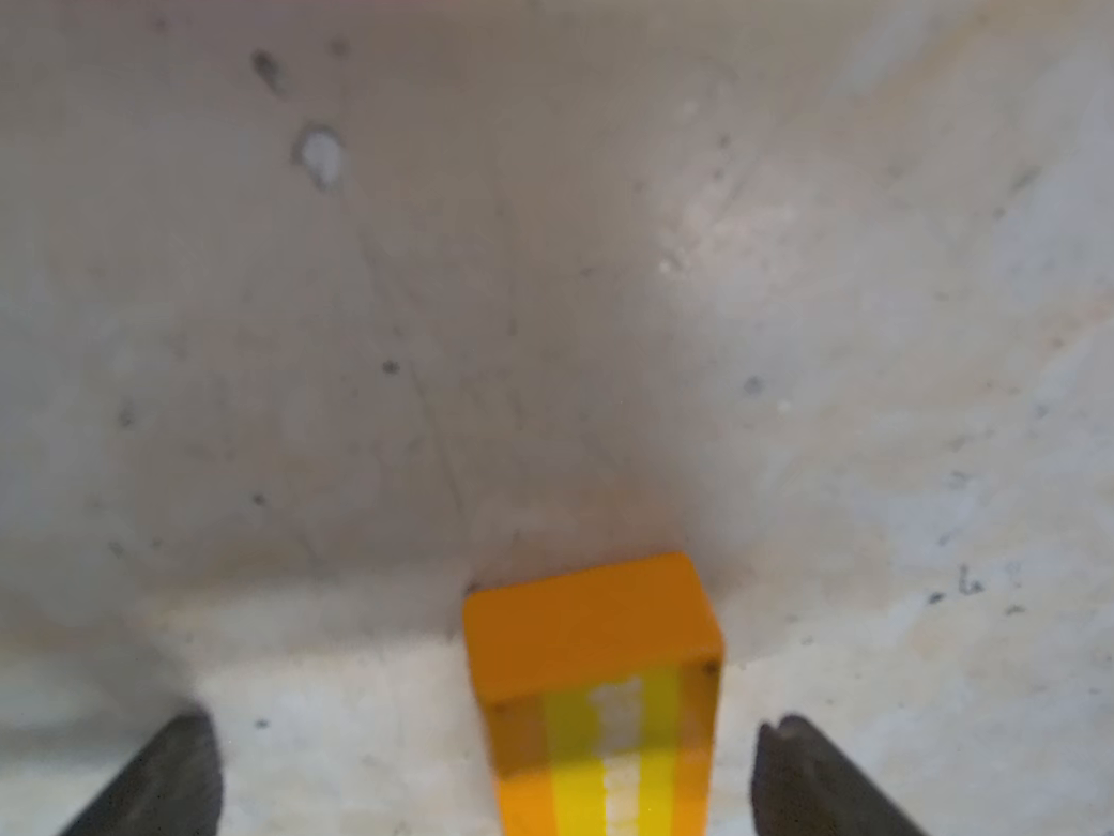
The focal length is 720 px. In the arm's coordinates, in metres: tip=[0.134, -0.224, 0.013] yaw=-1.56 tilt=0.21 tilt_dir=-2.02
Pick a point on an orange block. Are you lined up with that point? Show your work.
Orange block: at (596, 648)
Going straight down, the gripper lands at: (461, 713)
Gap right in the image ≈ 0.014 m
Gap up in the image ≈ 0.023 m
Image right, in the arm's axes = (cos(yaw), sin(yaw)) = (cos(-1.56), sin(-1.56)) = (0.011, -1.000)
Image up, in the arm's axes = (-sin(yaw), cos(yaw)) = (1.000, 0.011)
Move = gap right · image right + gap up · image up = 0.014 · (0.011, -1.000) + 0.023 · (1.000, 0.011) = (0.023, -0.014) m
Goal = tip + move = (0.134, -0.224) + (0.023, -0.014) = (0.157, -0.238) m
Distance to move = √(0.023² + (-0.014)²) = 0.027 m
Lined up (within 0.02 m)? 0.027 ≥ 0.02, so no
